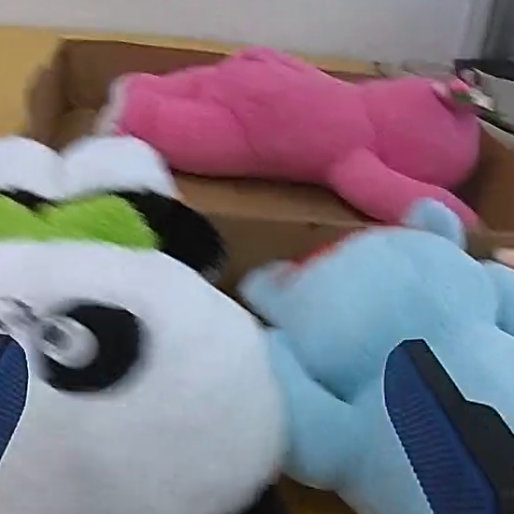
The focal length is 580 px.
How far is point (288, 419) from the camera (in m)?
0.222
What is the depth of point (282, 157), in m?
0.478
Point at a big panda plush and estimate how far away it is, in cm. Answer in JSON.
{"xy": [141, 461], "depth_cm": 14.8}
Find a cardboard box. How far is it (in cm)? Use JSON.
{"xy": [265, 220], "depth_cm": 31.1}
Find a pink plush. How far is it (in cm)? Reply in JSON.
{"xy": [390, 144], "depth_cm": 48.6}
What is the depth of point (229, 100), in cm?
48.6
